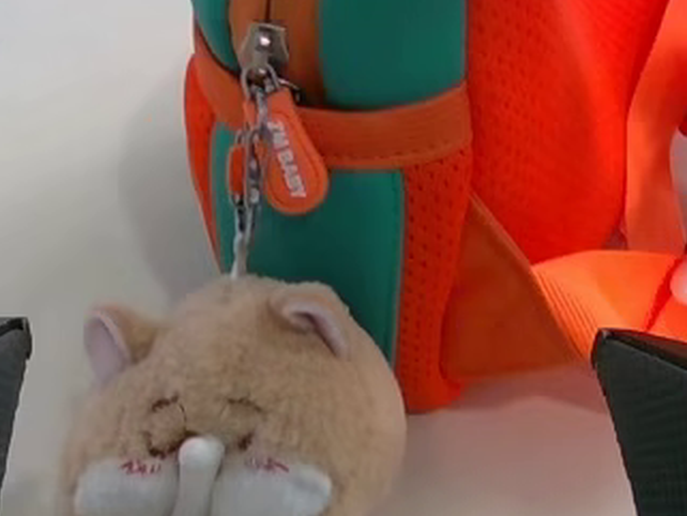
From the viewpoint of this photo, the plush toy located at (223, 463) is 13.8 cm away.
Of the spot at (574, 281) and the spot at (294, 80), the one with the larger depth is the spot at (574, 281).
The front-to-back separation from the spot at (379, 116) back to the spot at (587, 193) is 3.9 cm.
Relative to the camera, the spot at (197, 3) sits at a depth of 17.5 cm.
In this image, the depth of the spot at (514, 108) is roughly 17.4 cm.
From the lens, the spot at (392, 185) is about 16.6 cm away.
